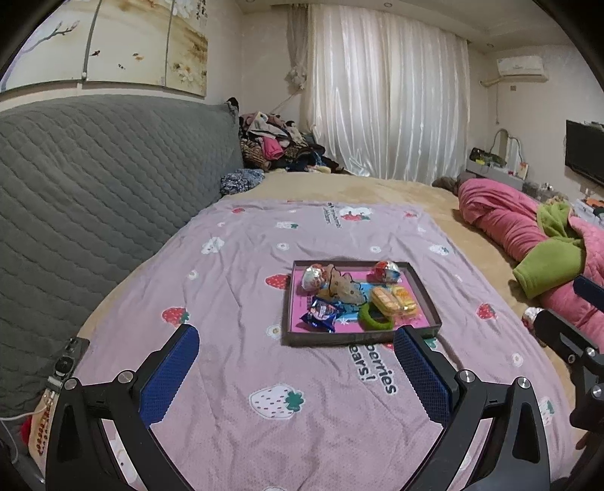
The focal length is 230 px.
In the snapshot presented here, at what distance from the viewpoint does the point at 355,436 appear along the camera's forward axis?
9.34 inches

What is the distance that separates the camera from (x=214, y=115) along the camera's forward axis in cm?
124.3

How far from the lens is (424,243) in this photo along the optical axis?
2.291ft

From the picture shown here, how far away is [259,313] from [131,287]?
355 millimetres

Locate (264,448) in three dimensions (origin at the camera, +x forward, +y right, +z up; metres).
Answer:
(0.227, -0.045, -0.245)

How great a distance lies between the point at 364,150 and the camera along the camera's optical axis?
2.369 metres

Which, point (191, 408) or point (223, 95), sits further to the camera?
point (223, 95)

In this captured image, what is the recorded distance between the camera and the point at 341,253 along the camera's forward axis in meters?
0.636

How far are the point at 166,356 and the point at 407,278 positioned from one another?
0.571 m

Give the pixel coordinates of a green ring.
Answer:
[376, 317]

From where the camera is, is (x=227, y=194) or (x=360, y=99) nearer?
(x=227, y=194)

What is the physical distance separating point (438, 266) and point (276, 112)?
2.509 metres

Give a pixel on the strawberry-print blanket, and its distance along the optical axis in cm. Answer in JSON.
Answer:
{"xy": [245, 295], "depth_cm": 50.2}

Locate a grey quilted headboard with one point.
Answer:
(94,189)

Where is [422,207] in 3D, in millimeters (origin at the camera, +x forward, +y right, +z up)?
(1055, 639, 265)

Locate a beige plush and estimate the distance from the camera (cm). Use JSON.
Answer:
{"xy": [342, 287], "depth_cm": 44.6}

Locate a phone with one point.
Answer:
[66,363]

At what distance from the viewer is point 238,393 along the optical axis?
0.298 meters

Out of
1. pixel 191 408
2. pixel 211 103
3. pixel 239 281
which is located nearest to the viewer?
pixel 191 408

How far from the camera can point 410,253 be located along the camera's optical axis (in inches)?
25.08

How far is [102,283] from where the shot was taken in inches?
17.83

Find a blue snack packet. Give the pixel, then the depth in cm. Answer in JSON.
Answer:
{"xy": [321, 314], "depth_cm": 42.5}

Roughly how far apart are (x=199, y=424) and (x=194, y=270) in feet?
1.312
